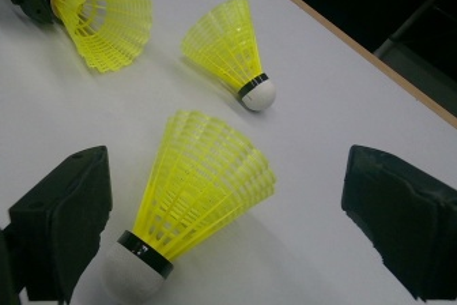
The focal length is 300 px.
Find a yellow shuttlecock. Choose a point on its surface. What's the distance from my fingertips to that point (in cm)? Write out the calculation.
Where the fingertips would meet: pixel (224, 158), depth: about 11.2 cm
Yellow shuttlecock: pixel (212, 179), depth: about 12.5 cm
Forward = object depth - fingertip depth = 12.5 - 11.2 = 1.3 cm
Right of the fingertips: about -0.4 cm
Down from the fingertips: about 0.9 cm
Distance = sqrt(forward^2 + right^2 + down^2) = sqrt(1.3^2 + (-0.4)^2 + 0.9^2) = 1.6 cm
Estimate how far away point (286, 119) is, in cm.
25.3
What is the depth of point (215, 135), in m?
0.127
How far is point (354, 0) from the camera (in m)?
1.594
